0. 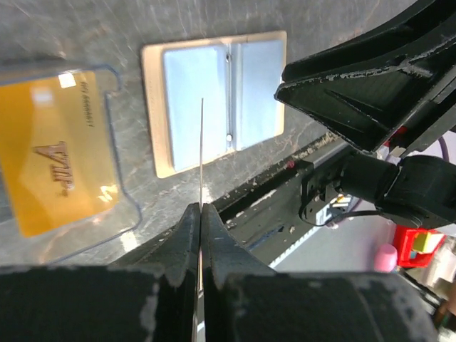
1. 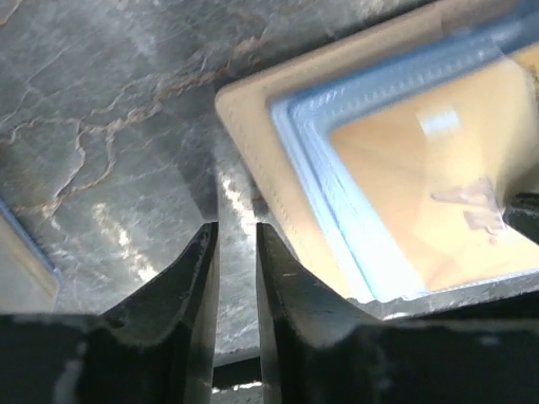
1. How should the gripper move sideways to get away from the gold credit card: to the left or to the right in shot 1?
left
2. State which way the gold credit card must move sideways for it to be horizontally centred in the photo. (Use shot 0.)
right
